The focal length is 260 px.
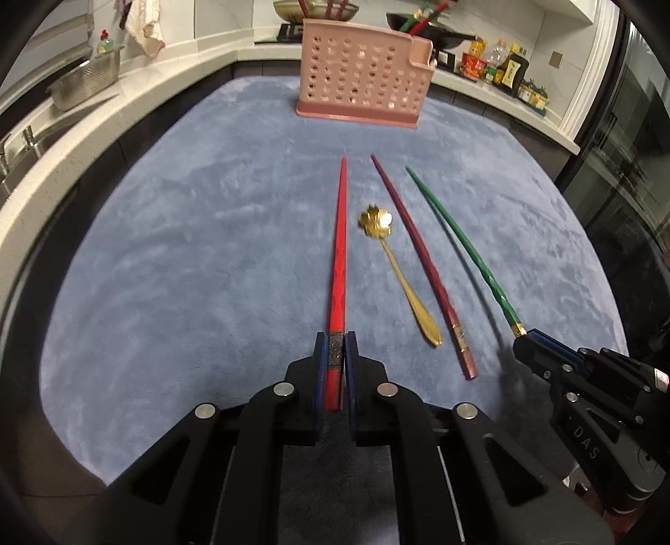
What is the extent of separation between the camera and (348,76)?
26.7 centimetres

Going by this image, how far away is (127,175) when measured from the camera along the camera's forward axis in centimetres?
22.2

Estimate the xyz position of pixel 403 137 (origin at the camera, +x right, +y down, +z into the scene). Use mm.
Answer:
(94, -187, 316)

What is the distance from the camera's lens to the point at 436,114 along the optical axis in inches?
16.02

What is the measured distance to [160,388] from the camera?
0.393 ft

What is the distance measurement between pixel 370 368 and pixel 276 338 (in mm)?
79

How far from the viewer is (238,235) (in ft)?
0.62

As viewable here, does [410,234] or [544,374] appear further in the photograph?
[410,234]

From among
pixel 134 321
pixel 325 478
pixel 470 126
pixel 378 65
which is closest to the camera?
pixel 325 478

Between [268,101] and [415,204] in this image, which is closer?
[415,204]

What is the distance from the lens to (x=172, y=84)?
1.005 feet

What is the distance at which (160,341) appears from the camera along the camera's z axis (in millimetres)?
136

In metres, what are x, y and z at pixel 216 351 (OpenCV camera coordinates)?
(-0.072, 0.048, 0.140)

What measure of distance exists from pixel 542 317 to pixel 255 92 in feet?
1.77

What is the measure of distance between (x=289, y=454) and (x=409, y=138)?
37.4 cm

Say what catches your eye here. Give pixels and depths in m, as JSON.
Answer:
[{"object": "red chopstick", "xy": [340, 251], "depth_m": 0.184}, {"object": "pink perforated holder", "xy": [359, 84], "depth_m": 0.277}, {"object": "blue-grey mat", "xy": [188, 251], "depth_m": 0.175}]

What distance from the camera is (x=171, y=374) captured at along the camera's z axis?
12.6cm

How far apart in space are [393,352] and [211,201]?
0.635 ft
